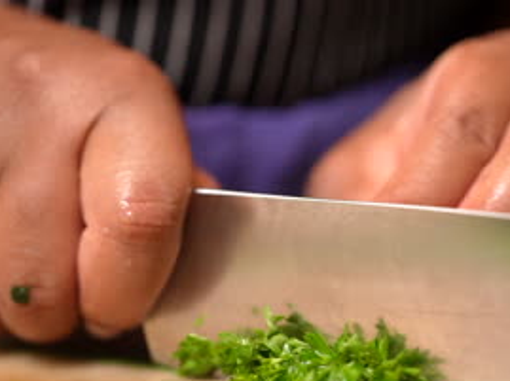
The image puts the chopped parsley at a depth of 35.4 centimeters.
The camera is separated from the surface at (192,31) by 49.5 centimeters.
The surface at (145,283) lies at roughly 38.6 centimeters from the camera.
